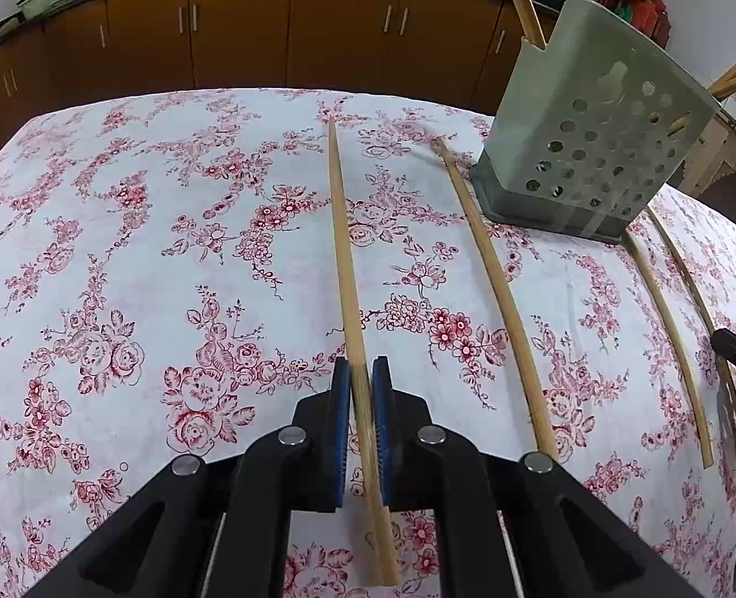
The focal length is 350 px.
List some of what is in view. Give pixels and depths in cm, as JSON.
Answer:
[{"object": "desk", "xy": [82, 253], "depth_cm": 13.9}]

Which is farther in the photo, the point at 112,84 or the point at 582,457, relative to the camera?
the point at 112,84

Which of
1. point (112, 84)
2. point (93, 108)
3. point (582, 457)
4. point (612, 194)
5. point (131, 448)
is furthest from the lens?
point (112, 84)

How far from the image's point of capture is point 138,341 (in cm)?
12.3

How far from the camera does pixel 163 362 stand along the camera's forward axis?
12.1cm

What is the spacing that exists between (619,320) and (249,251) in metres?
0.22

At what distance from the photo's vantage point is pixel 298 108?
23.7cm

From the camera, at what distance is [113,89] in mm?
978

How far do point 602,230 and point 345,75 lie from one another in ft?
4.12

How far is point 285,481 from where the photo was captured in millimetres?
65

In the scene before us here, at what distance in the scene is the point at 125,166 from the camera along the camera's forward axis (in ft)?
0.59

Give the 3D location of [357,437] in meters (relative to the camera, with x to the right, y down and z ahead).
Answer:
(-0.004, 0.050, 0.117)

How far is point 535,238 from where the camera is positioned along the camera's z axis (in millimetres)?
199

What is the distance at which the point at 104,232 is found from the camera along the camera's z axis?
0.15 metres

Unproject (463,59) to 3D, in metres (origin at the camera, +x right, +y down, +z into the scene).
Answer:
(0.379, -0.925, 1.076)

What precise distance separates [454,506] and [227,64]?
1459mm

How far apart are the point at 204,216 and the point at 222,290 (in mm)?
51

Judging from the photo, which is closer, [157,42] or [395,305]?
[395,305]
